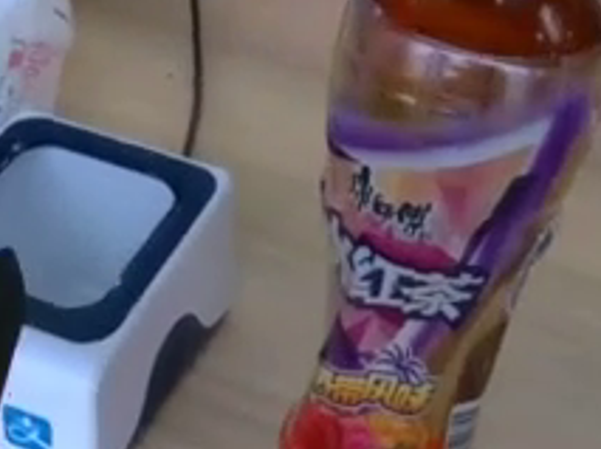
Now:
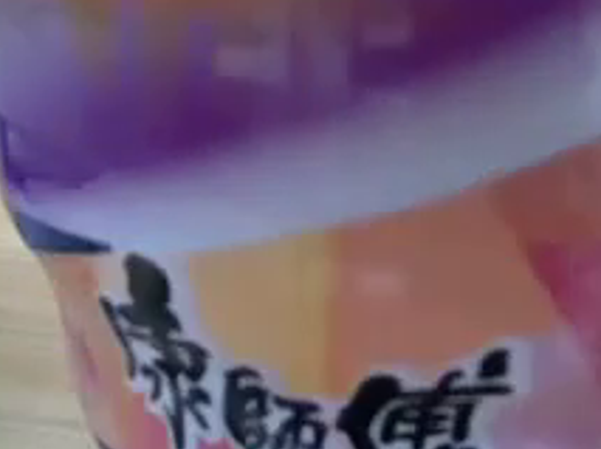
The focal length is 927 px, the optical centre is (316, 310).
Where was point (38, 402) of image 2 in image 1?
[263, 248]
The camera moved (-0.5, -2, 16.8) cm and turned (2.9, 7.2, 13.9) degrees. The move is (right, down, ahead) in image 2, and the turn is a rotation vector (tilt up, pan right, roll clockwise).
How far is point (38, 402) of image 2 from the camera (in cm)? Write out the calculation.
Same point in image 1: (263, 248)
Lens distortion: small
Corrected for the turn = (263, 248) rotated by (-2.9, -7.2, -13.9) degrees = (138, 323)
Disparity in x = 138 - 38 = 100 px
Pixels from centre = 138 - 316 = -178 px
Depth = (focal length * move right - pixels from centre * move ahead) / disparity = (927 * (-0.5) - (-178) * 16.8) / 100 = (-463.5 - (-2990.4)) / 100 = 2526.9 / 100 = 25.3 cm
